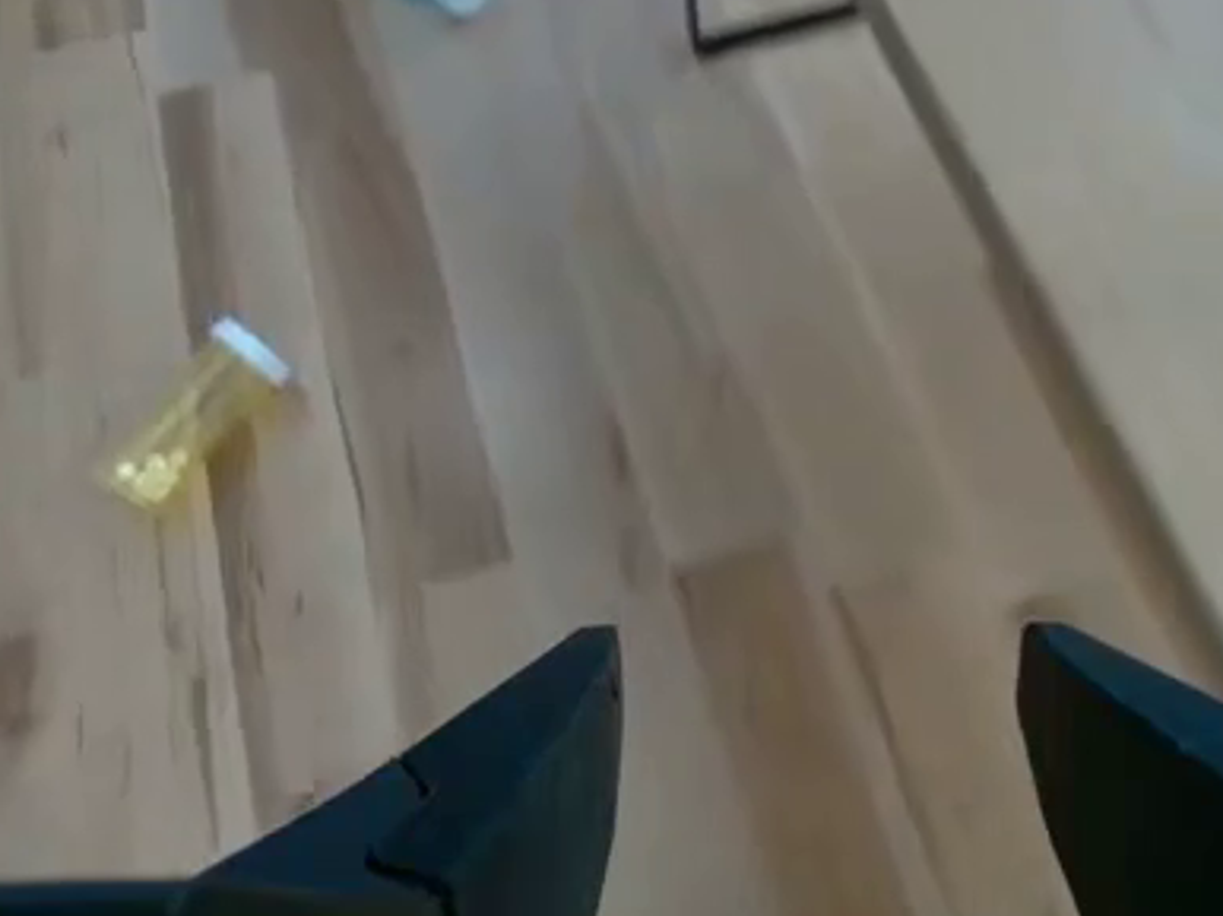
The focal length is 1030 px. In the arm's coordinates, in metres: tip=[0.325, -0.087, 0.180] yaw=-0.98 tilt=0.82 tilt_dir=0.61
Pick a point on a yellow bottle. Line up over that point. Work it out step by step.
Yellow bottle: at (236, 375)
Where the gripper would land: (796, 862)
Offset right in the image ≈ -0.174 m
Offset up in the image ≈ 0.142 m
Image right, in the arm's axes = (cos(yaw), sin(yaw)) = (cos(-0.98), sin(-0.98)) = (0.557, -0.830)
Image up, in the arm's axes = (-sin(yaw), cos(yaw)) = (0.830, 0.557)
Move = offset right × image right + offset up × image up = -0.174 × (0.557, -0.830) + 0.142 × (0.830, 0.557) = (0.021, 0.224) m
New position = tip + move = (0.325, -0.087) + (0.021, 0.224) = (0.346, 0.137) m
Length of the move = √(0.021² + 0.224²) = 0.225 m
Lined up before moving (within 0.02 m)? 0.225 ≥ 0.02, so no
